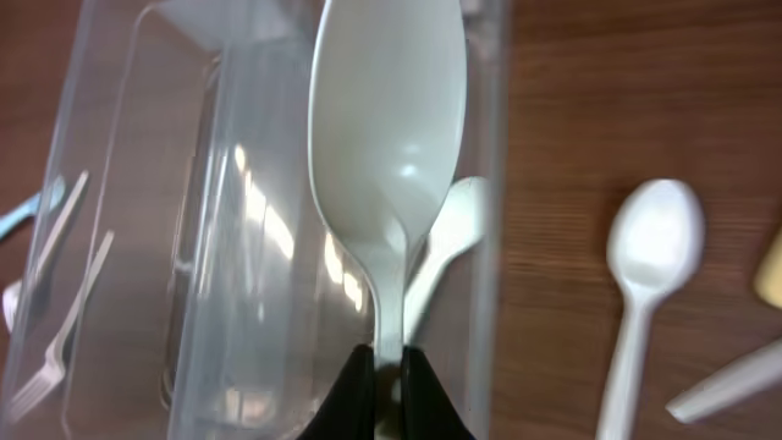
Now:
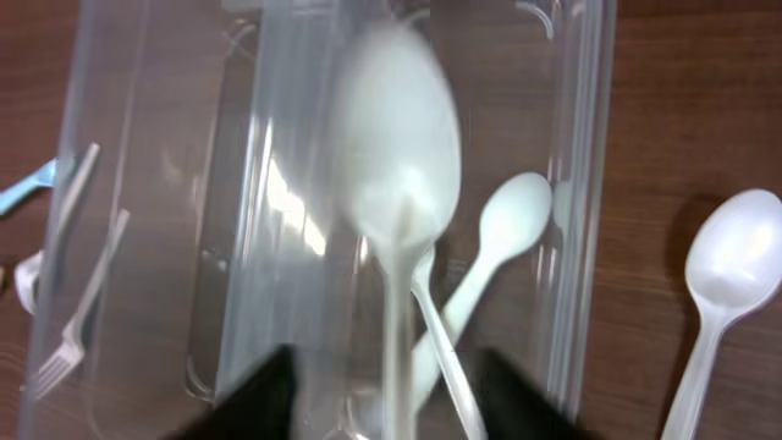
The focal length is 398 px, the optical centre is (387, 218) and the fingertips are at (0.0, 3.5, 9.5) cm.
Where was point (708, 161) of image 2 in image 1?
[623, 158]
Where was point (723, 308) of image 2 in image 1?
[649, 289]
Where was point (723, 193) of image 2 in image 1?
[634, 185]
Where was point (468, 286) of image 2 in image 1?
[420, 283]
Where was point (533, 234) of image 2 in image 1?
[478, 231]
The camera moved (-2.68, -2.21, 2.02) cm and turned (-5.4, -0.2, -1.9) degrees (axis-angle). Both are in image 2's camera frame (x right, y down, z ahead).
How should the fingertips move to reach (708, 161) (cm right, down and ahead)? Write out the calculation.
In image 1: (623, 158)
Lens distortion: small
Without the rotation = (623, 158) rotated by (5.4, 0.2, 1.9) degrees = (632, 127)
Parallax in x = 632 - 708 = -76 px
Pixels from centre = 632 - 387 = 245 px
Depth = (focal length · move right - pixels from centre · move ahead) / parallax = (398 · (-2.68) - 245 · 2.02) / (-76) = (-1066.64 - 494.9) / (-76) = -1561.54 / (-76) = 20.5 cm
Right of the camera ≈ 16.8 cm
Down from the camera ≈ -3.0 cm
Offset = (right, down, depth) - fingertips = (16.8, -3.0, 20.5) - (0.0, 3.5, 9.5) = (16.8, -6.5, 11.0) cm
Between the fingers? no
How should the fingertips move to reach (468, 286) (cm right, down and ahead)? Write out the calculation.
In image 1: (420, 283)
Lens distortion: small
Without the rotation = (420, 283) rotated by (5.4, 0.2, 1.9) degrees = (419, 246)
Parallax in x = 419 - 468 = -49 px
Pixels from centre = 419 - 387 = 32 px
Depth = (focal length · move right - pixels from centre · move ahead) / parallax = (398 · (-2.68) - 32 · 2.02) / (-49) = (-1066.64 - 64.64) / (-49) = -1131.28 / (-49) = 23.1 cm
Right of the camera = (x - centre x) · depth / focal length = (468 - 387) · 23.1 / 398 = 4.7 cm
Down from the camera = (y - centre y) · depth / focal length = (286 - 218) · 23.1 / 398 = 3.9 cm
Offset = (right, down, depth) - fingertips = (4.7, 3.9, 23.1) - (0.0, 3.5, 9.5) = (4.7, 0.4, 13.6) cm
Between the fingers? no
